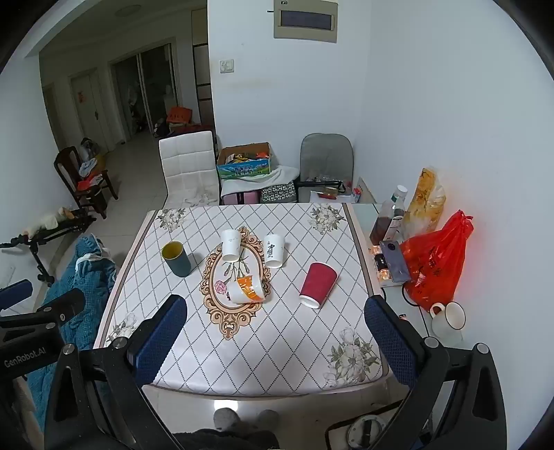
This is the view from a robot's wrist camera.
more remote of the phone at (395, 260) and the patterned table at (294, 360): The phone.
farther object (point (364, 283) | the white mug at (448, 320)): Point (364, 283).
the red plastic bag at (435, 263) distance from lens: 51 cm.
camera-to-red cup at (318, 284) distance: 57 cm.
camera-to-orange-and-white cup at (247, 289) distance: 55 cm.
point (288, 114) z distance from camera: 129 cm.
